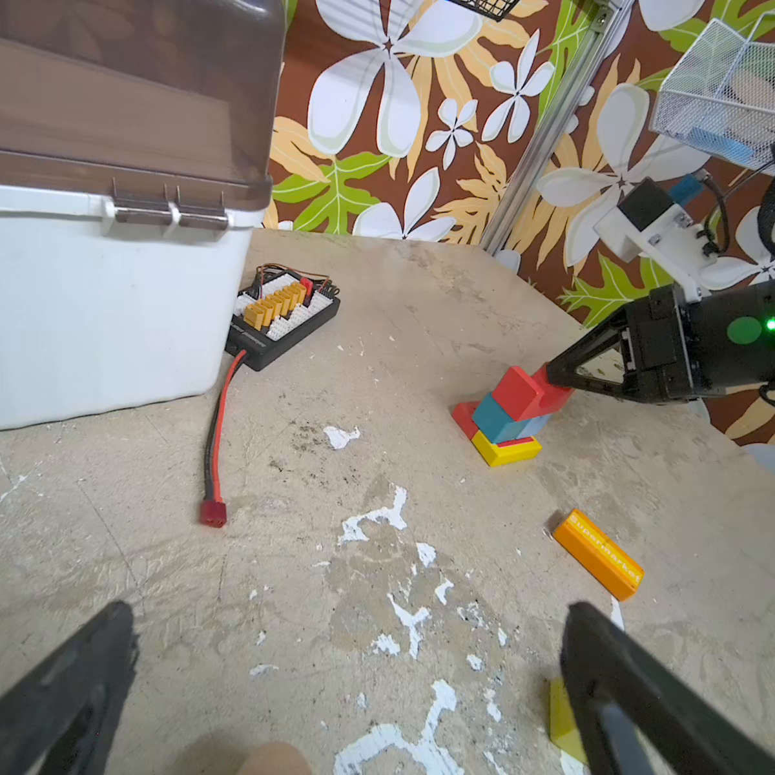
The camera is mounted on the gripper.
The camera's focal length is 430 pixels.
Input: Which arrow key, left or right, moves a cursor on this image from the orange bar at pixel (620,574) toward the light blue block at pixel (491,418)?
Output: left
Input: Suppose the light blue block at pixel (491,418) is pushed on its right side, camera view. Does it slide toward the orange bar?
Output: no
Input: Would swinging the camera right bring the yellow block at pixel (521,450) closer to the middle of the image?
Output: yes
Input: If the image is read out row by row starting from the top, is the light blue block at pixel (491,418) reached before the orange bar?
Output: yes
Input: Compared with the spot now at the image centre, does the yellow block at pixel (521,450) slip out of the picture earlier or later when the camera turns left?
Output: earlier
